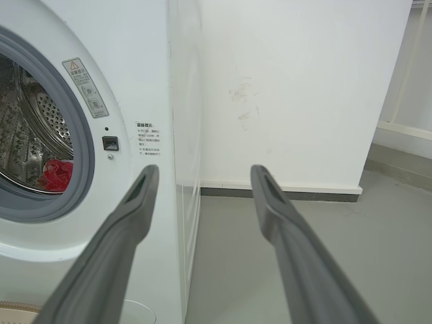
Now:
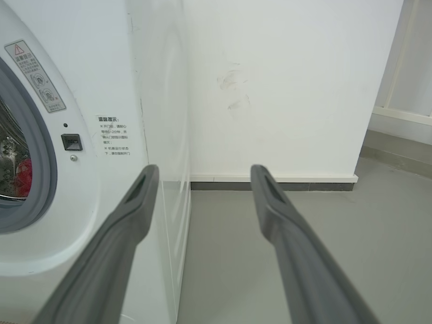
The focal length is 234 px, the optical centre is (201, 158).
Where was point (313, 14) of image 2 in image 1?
[321, 34]
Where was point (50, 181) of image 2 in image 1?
[87, 176]
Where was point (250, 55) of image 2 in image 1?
[261, 70]
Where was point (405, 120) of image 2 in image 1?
[411, 136]
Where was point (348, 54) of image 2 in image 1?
[354, 72]
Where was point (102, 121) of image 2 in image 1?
[139, 126]
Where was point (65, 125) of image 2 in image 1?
[106, 128]
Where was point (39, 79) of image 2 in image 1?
[89, 90]
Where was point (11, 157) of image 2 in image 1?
[38, 157]
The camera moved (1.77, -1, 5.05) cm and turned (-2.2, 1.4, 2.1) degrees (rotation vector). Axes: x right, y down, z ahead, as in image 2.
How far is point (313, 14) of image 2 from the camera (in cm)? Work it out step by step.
In image 1: (321, 34)
Lens distortion: small
With the camera's turn undone = (321, 34) rotated by (2.2, -1.4, -2.1) degrees = (312, 20)
Disparity in y = 20 - 14 = 6 px, too small to triangulate
Depth by eye ≈ 71.7 cm
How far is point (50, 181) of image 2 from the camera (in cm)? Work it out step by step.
In image 1: (87, 176)
Lens distortion: small
With the camera's turn undone = (87, 176) rotated by (2.2, -1.4, -2.1) degrees = (81, 171)
Disparity in x = 81 - 50 = 31 px
Pixels from centre = 81 - 201 = -120 px
Depth = (focal length * move right - pixels from centre * move ahead) / disparity = (234 * 1.77 - (-120) * 5.05) / 31 = (414.18 - (-606)) / 31 = 1020.18 / 31 = 32.9 cm
